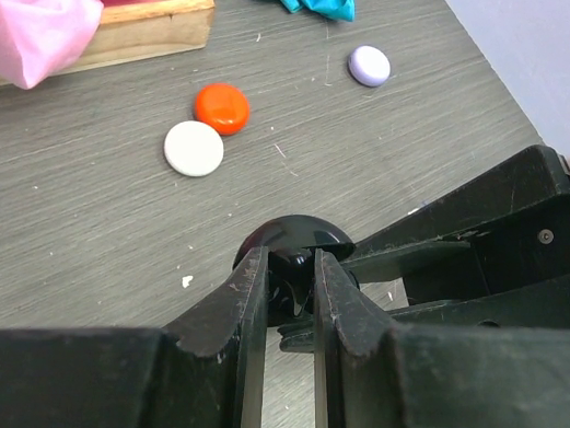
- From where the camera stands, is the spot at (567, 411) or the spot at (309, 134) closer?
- The spot at (567, 411) is in front.
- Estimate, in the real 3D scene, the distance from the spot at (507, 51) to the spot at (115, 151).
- Just about 21.8 in.
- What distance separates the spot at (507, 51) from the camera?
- The camera is 23.8 in from the spot at (507, 51).
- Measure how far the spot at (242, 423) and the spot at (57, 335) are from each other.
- Looks like 1.7 in.
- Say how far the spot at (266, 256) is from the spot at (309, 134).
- Best guess: 12.1 in.
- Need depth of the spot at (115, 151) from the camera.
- I'd estimate 13.8 in.
